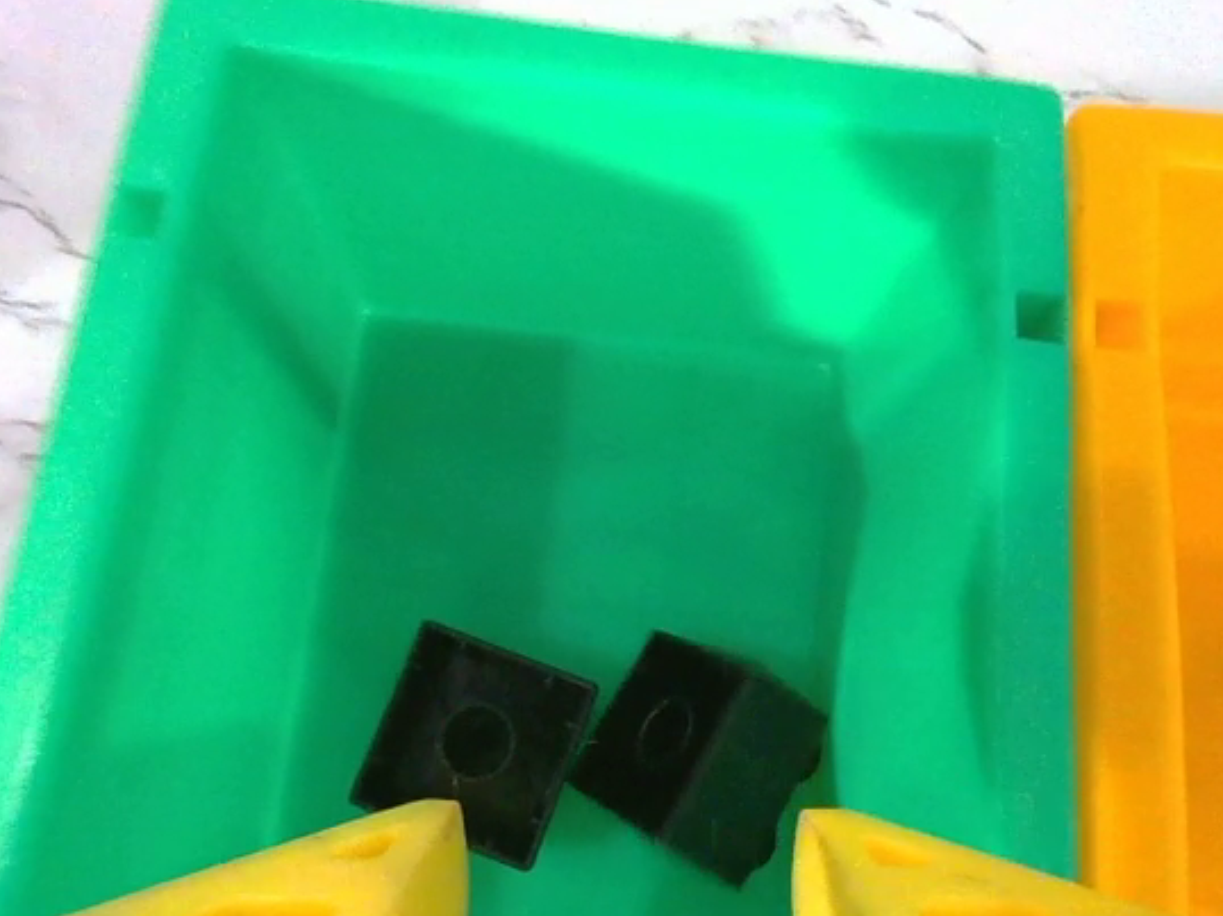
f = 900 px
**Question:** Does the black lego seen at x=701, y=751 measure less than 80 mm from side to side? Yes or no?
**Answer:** yes

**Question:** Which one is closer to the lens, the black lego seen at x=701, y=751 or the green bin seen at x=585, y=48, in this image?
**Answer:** Should be the green bin.

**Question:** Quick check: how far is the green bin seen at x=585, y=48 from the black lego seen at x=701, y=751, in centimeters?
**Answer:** I'd say 10.2 cm.

